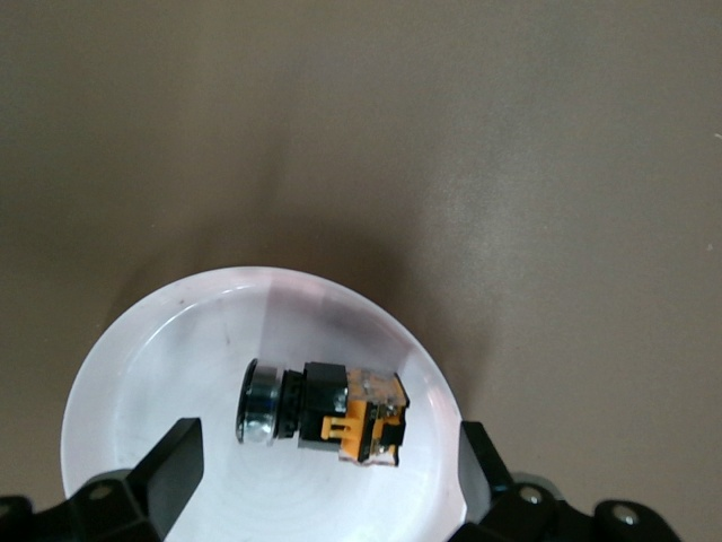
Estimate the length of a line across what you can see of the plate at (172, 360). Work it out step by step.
Real size ≈ 17.3 cm
Edge pixels: (67, 404), (456, 404)
Apparent size = 456 − 67 = 389 px
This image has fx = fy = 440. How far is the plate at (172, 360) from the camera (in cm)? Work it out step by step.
Distance from the camera = focal length × real size ÷ apparent size = 440 × 17.3 ÷ 389 = 19.6 cm
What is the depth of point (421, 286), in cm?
20.2
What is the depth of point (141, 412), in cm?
21.1
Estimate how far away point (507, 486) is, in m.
0.11
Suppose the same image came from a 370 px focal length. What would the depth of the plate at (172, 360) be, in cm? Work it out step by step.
Distance from the camera = focal length × real size ÷ apparent size = 370 × 17.3 ÷ 389 = 16.5 cm
